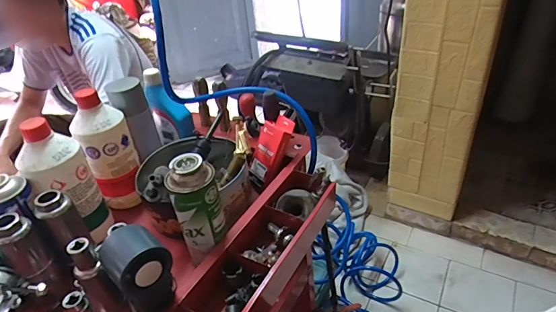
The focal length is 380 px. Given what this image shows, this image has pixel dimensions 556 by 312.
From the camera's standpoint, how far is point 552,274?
52.74 inches

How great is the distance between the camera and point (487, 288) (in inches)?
51.59

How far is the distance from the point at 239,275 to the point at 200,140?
29.1 cm

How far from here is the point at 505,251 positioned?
1.41m

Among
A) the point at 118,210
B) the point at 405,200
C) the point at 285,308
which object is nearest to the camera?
the point at 118,210

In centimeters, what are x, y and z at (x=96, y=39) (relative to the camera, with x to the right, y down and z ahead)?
(-58.9, -37.9, 122.8)

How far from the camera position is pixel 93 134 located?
2.042ft

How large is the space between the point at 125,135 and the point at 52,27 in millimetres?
960

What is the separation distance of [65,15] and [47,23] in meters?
0.11

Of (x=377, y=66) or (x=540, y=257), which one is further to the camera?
(x=377, y=66)

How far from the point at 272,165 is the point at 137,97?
28.2 centimetres

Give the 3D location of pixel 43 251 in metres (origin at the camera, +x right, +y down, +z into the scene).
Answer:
(-0.332, 0.136, 0.535)

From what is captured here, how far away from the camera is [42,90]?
1.48 meters

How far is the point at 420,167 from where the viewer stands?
1396 mm

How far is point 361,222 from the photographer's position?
1537mm

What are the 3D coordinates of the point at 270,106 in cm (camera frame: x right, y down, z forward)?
(-1.4, -9.6, 73.5)

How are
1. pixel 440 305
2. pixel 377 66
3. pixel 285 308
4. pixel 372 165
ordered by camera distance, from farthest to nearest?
pixel 377 66
pixel 372 165
pixel 440 305
pixel 285 308

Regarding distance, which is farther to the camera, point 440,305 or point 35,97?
point 35,97

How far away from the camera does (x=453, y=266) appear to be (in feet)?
4.51

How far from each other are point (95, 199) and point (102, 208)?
0.03 metres

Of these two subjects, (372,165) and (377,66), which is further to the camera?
(377,66)

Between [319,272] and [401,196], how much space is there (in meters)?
0.57

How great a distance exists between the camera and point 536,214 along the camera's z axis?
4.966 feet
